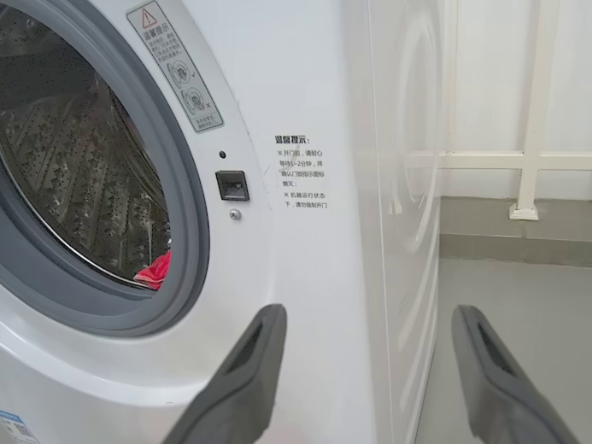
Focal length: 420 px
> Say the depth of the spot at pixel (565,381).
roughly 63.4 cm
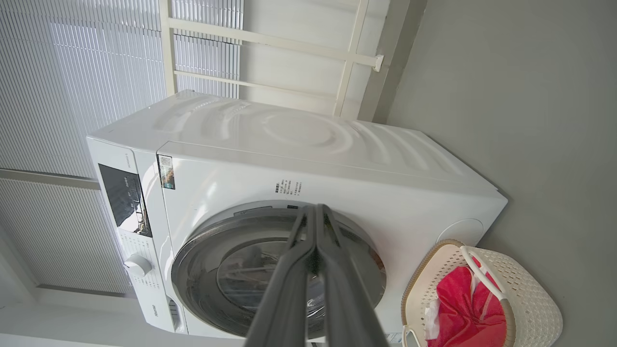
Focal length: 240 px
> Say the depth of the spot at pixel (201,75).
roughly 109.3 cm
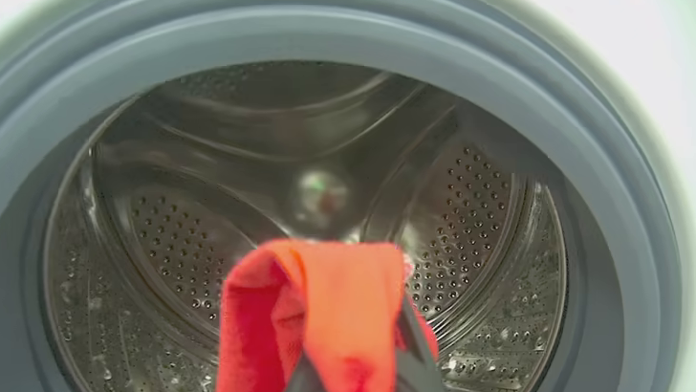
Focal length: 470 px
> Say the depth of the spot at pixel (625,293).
roughly 17.3 cm
